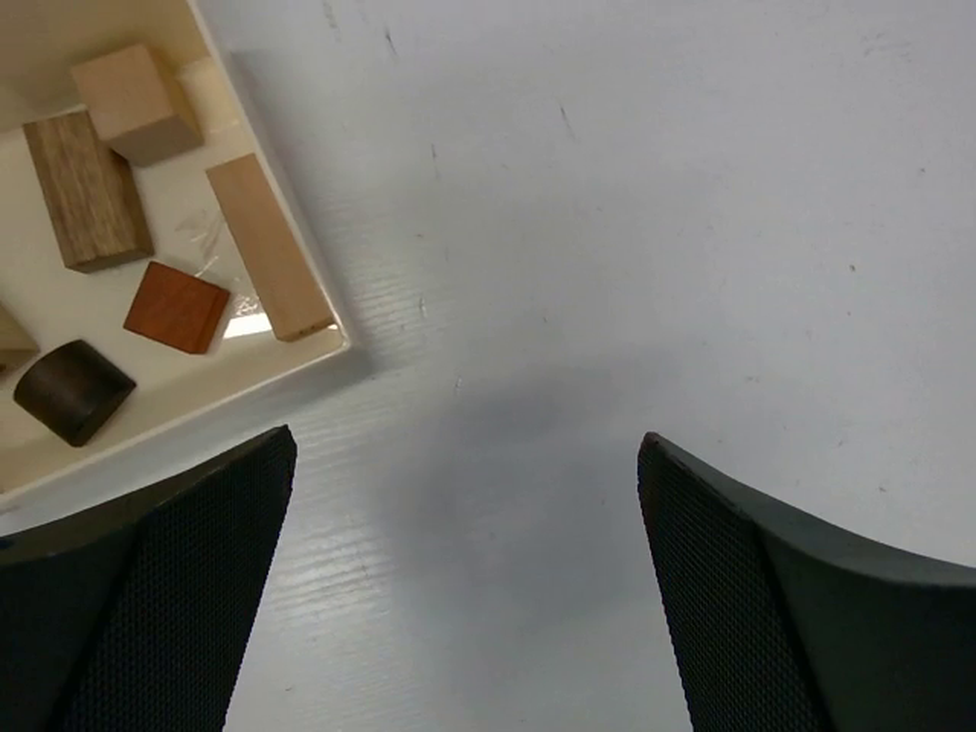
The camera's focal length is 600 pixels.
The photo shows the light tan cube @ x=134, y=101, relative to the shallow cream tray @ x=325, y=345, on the left.
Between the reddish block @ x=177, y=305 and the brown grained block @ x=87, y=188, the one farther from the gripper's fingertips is the brown grained block.
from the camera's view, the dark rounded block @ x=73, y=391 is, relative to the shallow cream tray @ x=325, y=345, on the left.
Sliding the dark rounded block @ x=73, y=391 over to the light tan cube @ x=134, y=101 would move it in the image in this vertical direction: up.
